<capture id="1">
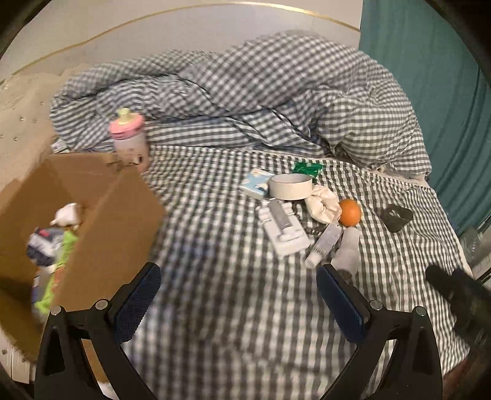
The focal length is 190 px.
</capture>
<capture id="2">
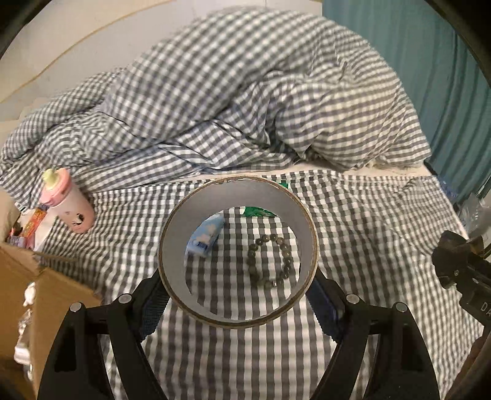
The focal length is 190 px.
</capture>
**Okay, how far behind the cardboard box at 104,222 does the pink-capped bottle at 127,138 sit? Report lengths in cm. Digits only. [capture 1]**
17.4

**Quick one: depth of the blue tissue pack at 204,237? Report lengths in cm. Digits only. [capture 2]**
27.4

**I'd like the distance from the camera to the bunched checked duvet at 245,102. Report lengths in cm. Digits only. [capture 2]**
28.8

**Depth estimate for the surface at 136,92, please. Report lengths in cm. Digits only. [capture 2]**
23.4

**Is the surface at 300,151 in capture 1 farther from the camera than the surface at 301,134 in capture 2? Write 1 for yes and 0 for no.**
1

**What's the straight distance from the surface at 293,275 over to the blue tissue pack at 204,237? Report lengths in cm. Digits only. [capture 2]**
14.0

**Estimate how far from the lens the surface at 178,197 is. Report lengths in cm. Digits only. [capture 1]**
35.3

